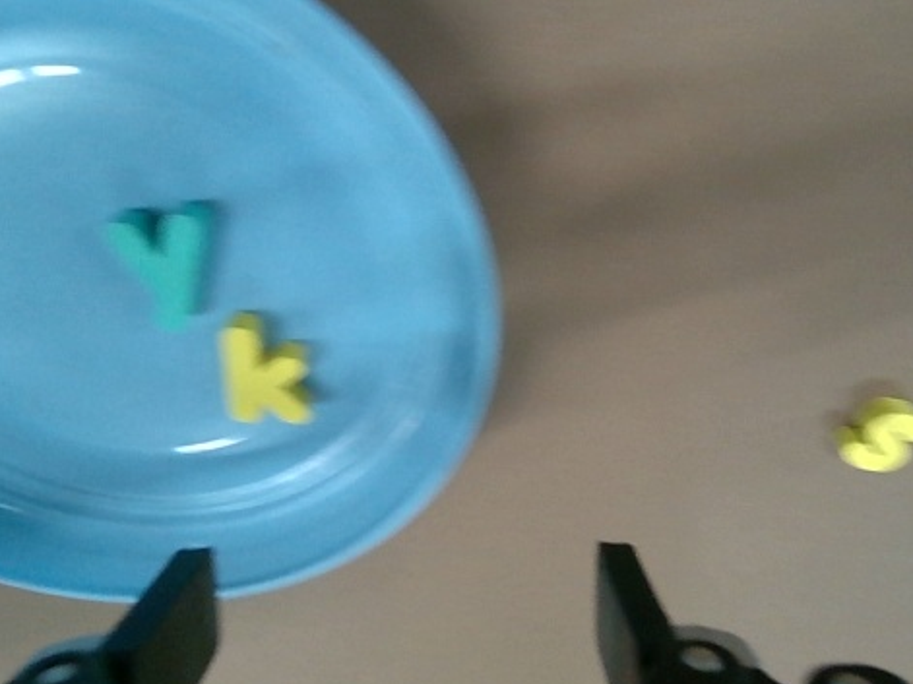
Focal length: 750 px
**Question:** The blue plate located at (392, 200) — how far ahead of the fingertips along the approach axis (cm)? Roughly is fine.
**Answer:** roughly 2 centimeters

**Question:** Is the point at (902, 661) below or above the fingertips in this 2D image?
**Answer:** below

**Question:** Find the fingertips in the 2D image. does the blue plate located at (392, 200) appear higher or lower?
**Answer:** higher

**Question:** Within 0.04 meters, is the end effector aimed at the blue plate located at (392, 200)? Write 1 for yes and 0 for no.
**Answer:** 0

